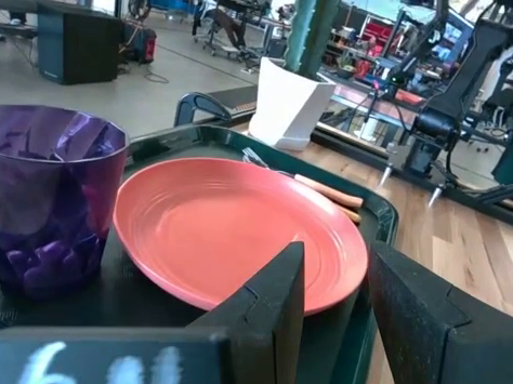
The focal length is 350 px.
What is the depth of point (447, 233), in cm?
56.8
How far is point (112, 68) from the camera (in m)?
3.344
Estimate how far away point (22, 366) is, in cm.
3.7
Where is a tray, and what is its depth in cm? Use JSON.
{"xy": [122, 301], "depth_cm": 26.4}
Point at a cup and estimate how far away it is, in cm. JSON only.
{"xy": [28, 198], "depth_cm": 19.7}
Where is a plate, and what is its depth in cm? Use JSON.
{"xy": [211, 212], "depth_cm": 39.2}
